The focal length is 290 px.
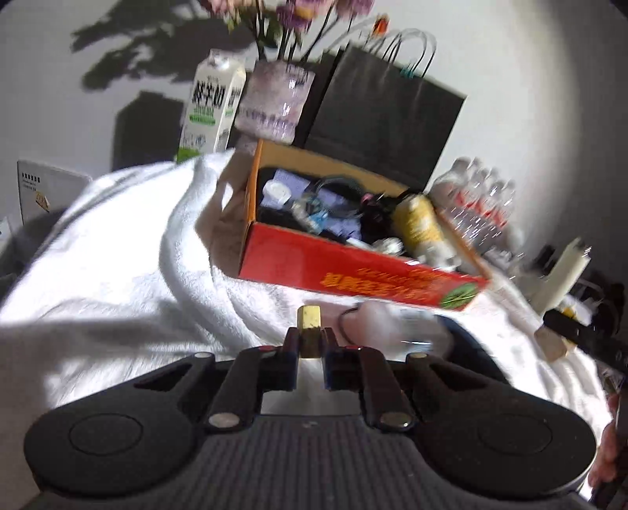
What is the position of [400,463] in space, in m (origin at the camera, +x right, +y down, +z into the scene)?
(0.017, 0.039, 0.045)

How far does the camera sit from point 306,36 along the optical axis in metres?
0.382

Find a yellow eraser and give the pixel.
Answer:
[309, 322]

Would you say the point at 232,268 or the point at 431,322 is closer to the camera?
the point at 431,322

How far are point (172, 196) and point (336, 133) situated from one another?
331 mm

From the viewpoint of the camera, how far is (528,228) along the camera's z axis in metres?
0.699

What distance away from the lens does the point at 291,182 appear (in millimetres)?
431

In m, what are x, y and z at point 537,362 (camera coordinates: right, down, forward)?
(0.358, 0.158, 0.341)

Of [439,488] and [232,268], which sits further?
[232,268]

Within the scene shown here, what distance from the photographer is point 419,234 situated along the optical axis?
38.8 cm

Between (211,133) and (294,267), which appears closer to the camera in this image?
(294,267)

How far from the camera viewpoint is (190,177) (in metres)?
0.337

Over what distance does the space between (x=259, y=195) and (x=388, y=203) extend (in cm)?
21.6

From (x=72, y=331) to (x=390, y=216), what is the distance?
1.349 ft

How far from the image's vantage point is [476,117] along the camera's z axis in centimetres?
55.7

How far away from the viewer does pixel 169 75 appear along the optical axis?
0.532 m

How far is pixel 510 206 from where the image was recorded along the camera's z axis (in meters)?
0.639

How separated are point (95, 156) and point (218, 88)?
512 mm
